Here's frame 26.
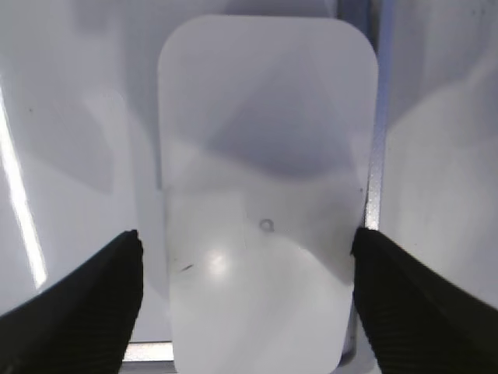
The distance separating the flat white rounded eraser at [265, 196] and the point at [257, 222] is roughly 0.9 centimeters.
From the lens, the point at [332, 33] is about 10.6 centimeters away.
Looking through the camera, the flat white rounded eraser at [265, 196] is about 11.8 centimeters away.
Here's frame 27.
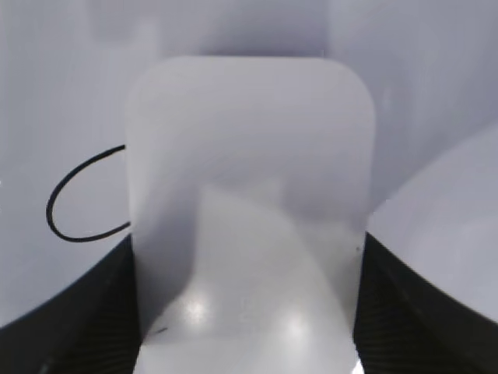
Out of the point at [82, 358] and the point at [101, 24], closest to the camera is the point at [82, 358].
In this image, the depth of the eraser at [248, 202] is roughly 10.2 centimeters.
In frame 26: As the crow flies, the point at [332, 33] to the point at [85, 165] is 10.1 centimeters.
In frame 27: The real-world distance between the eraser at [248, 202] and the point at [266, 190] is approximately 0.6 centimeters.
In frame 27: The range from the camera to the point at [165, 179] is 9.9 centimeters.
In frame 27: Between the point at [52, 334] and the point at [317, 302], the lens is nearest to the point at [52, 334].
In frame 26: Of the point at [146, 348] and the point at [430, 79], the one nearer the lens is the point at [430, 79].
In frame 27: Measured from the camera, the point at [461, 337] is 6.6 centimeters away.
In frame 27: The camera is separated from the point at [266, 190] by 10.1 centimeters.
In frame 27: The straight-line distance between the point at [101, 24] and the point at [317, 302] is 10.4 centimeters.
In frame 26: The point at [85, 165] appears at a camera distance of 14.6 centimeters.
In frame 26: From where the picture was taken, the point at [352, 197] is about 11.9 centimeters away.
